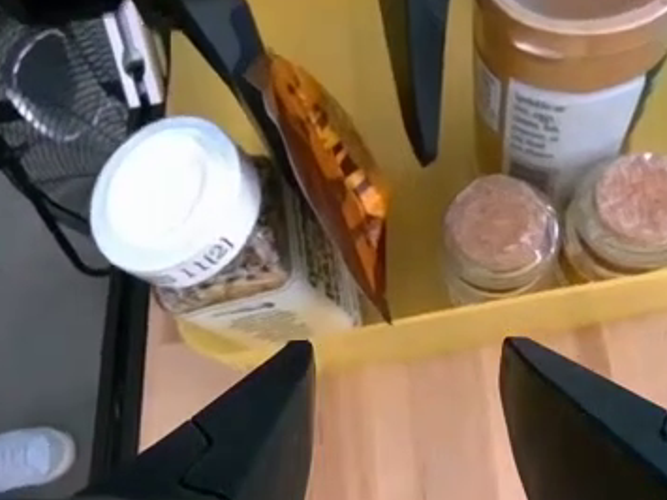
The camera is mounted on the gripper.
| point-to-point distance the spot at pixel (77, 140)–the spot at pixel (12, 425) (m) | 0.600 |
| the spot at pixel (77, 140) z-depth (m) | 0.976 |
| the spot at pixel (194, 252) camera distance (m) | 0.153 |
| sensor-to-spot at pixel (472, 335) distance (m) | 0.213 |
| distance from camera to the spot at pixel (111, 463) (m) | 0.249 |
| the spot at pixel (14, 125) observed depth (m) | 0.975 |
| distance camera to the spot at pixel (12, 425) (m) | 1.198 |
